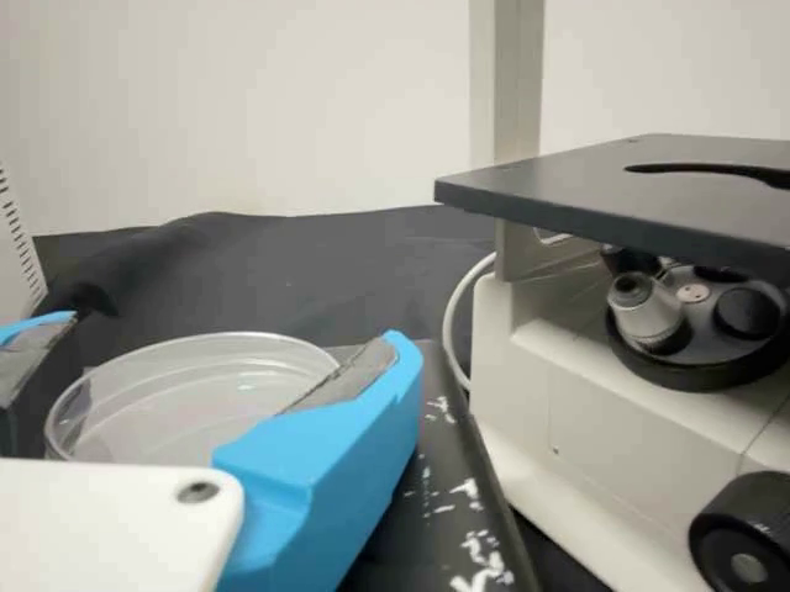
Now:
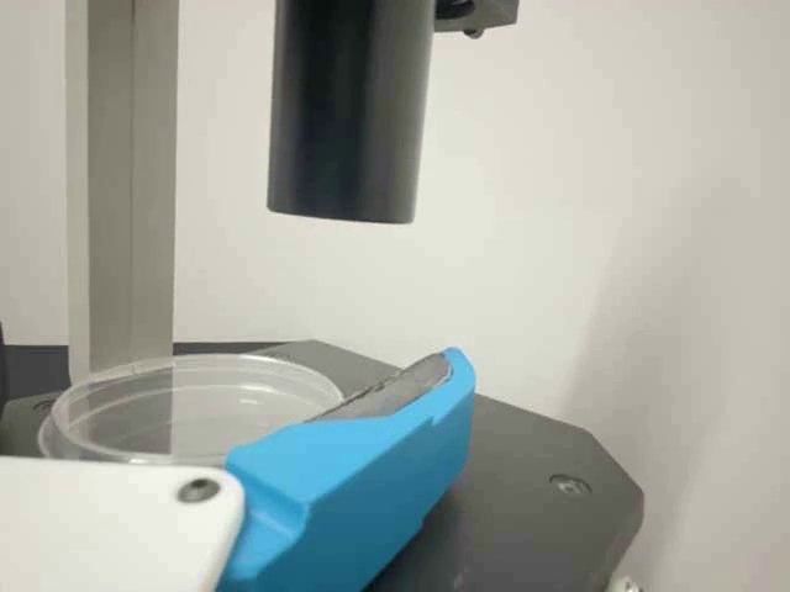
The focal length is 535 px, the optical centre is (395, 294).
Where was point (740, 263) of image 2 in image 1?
out of view
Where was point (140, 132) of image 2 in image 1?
[532, 35]
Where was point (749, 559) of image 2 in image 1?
out of view
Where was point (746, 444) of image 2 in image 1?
out of view
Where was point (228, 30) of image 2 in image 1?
out of view
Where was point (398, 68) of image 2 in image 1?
out of view
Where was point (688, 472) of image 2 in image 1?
out of view
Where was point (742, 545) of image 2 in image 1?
out of view
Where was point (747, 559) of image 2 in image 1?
out of view
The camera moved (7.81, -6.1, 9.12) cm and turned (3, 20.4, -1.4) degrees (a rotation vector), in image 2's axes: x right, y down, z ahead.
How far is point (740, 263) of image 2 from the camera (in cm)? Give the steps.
Match in image 1: out of view, so can't triangulate
Depth by eye ≈ 31.7 cm
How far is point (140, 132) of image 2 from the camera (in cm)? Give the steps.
Match in image 1: (532, 35)
Lens distortion: small
With the camera's turn undone = (532, 35) rotated by (-3, -20.4, 1.4) degrees = (343, 76)
Disparity in x = 343 - 140 = 203 px
Pixels from centre = 343 - 395 = -52 px
Depth = (focal length × move right - pixels from centre × move ahead) / disparity = (535 × 7.81 - (-52) × 9.12) / 203 = (4178.35 - (-474.24)) / 203 = 4652.59 / 203 = 22.9 cm
